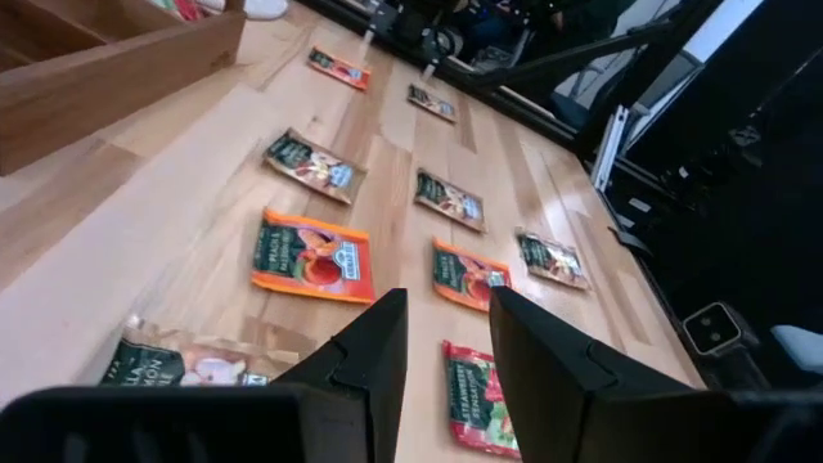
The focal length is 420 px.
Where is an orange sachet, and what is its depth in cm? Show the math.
Location: (313, 261)
Endpoints: (257, 246), (370, 271)
Size in the image = sqrt((370 - 257)**2 + (271 - 246)**2) = 116 px
Actual size ~ 7.2 cm
Distance from the camera = focal length * actual size / size in the image = 420 * 7.2 / 116 = 26.1 cm
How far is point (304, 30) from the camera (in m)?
0.552
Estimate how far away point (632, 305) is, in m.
0.434
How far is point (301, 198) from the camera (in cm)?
30.3
